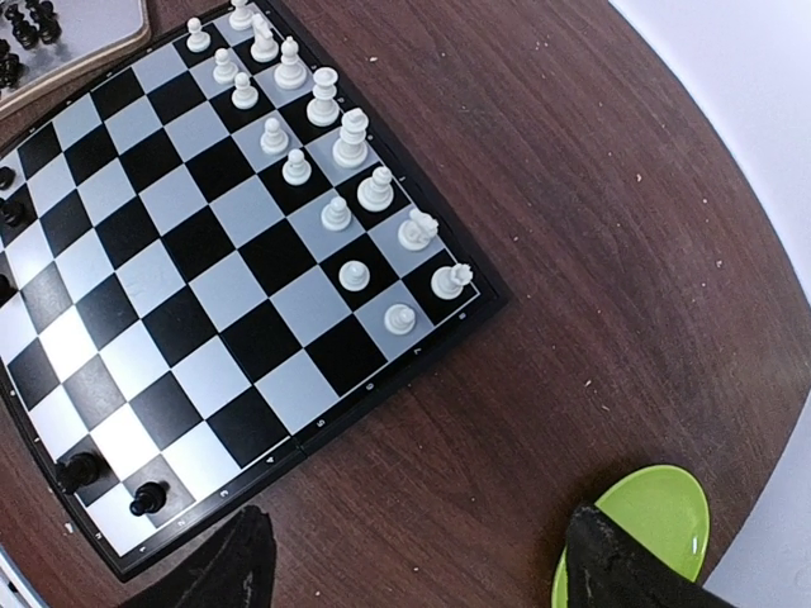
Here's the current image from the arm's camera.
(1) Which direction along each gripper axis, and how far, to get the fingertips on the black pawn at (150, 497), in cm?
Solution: 14 left, 7 down, 6 forward
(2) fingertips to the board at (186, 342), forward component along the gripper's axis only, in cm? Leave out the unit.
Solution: 11
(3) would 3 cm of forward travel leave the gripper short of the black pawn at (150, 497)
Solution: Yes.
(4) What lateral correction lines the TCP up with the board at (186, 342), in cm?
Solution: 12 left
